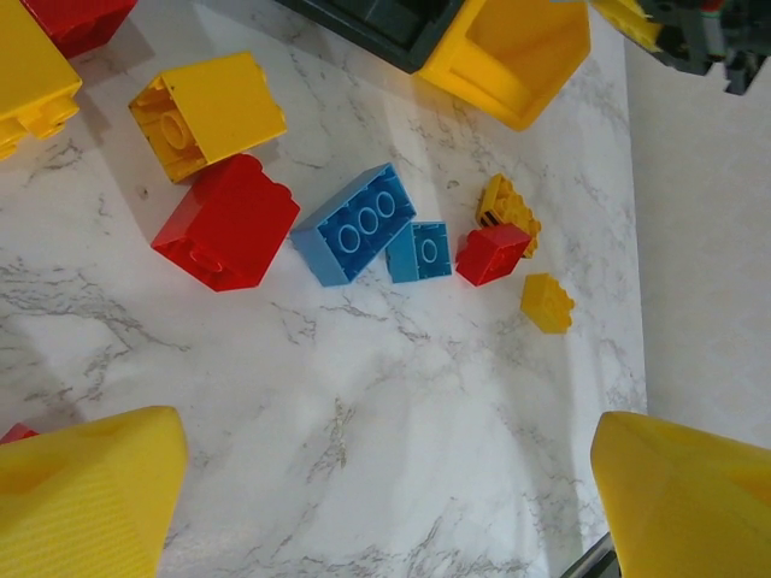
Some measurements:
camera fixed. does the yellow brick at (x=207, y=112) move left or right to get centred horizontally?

Right.

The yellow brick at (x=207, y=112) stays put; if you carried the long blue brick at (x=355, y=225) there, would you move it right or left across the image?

Left.

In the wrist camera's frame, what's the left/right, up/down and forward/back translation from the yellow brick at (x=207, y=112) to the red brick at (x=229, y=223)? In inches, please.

Right by 0.3 in, down by 1.5 in, forward by 0.1 in.

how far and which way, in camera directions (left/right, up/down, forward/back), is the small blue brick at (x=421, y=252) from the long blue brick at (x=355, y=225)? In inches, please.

Right by 1.3 in, down by 0.4 in, forward by 1.3 in.

